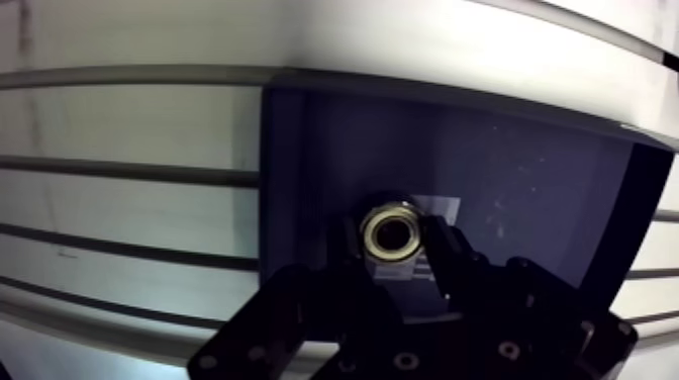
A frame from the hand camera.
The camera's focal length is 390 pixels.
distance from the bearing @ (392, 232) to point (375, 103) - 61 mm
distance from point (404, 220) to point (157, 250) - 139 mm
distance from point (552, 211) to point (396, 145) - 98 mm
